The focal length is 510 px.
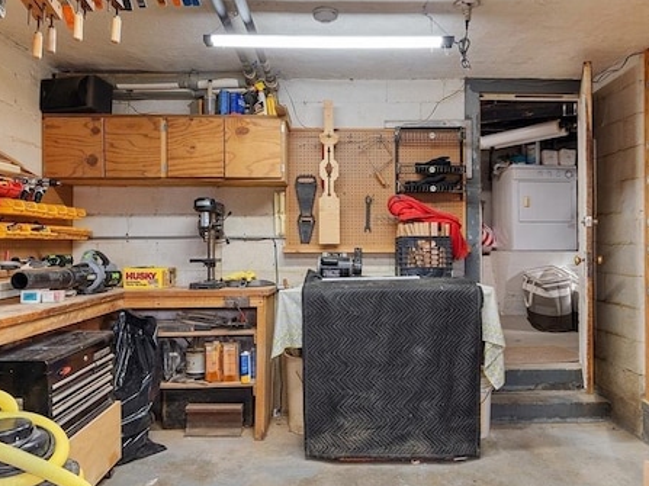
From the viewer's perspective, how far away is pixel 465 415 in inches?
111

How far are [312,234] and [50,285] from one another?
1757 mm

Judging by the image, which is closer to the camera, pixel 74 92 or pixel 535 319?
pixel 74 92

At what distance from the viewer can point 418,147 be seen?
381 cm

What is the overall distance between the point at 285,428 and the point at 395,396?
3.17 ft

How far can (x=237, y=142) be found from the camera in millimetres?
3479

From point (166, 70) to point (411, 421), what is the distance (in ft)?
9.66

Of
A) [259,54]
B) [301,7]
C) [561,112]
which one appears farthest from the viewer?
[561,112]

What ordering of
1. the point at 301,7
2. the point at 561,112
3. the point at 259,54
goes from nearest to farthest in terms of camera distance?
the point at 301,7 → the point at 259,54 → the point at 561,112

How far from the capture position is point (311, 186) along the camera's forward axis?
12.5 feet

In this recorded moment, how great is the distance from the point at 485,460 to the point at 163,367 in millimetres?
2102

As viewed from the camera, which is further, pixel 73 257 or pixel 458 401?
pixel 73 257

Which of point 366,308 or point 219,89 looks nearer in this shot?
point 366,308

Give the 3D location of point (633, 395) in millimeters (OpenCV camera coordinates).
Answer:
(2033, 1002, 3232)

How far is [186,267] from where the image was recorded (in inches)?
154

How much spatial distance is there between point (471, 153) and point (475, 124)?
0.22 meters

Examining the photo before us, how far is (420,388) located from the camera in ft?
9.28

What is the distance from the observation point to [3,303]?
252 centimetres

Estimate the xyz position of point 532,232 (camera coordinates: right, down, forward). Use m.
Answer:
(2.33, -0.11, 5.57)

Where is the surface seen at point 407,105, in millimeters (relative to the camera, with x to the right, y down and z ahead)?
(639, -1059, 3872)

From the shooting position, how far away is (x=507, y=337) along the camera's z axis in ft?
16.7

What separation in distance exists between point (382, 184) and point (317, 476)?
2.06 metres

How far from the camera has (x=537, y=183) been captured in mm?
5534
